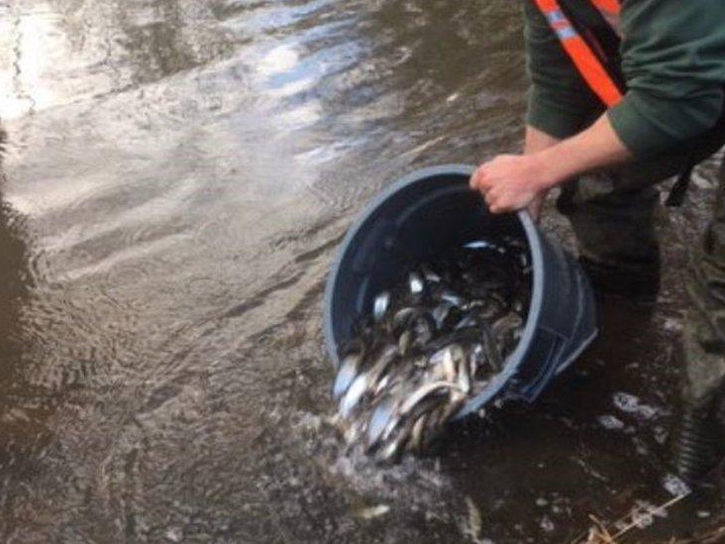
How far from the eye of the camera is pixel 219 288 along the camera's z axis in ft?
12.7

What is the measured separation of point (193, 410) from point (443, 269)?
94 cm

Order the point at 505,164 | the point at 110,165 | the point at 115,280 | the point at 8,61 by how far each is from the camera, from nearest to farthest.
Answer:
the point at 505,164
the point at 115,280
the point at 110,165
the point at 8,61

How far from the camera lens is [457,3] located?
6482mm

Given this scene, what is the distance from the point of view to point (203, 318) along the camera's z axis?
369cm

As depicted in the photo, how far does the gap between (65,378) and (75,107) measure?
7.46 feet

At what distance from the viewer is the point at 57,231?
169 inches

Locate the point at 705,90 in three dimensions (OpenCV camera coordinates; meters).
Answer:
(0.78, -0.41, 2.25)

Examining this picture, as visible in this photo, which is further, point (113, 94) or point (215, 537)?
point (113, 94)

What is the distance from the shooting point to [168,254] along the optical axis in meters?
4.10

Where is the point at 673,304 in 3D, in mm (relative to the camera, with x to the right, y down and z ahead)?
(1117, 117, 3545)

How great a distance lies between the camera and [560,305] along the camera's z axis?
2.71 meters

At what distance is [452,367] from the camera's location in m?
2.83

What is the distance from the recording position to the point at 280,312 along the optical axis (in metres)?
3.71

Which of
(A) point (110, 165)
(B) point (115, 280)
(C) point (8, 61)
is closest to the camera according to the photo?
(B) point (115, 280)

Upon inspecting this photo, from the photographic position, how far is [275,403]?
10.7 feet

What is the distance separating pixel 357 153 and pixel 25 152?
1618 millimetres

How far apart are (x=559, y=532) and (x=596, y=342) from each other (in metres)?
0.92

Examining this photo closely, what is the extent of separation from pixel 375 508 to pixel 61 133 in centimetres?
305

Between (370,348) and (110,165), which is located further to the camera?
(110,165)

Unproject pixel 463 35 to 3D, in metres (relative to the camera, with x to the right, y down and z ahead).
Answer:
(0.61, -1.43, 6.01)

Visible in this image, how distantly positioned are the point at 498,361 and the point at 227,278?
55.3 inches
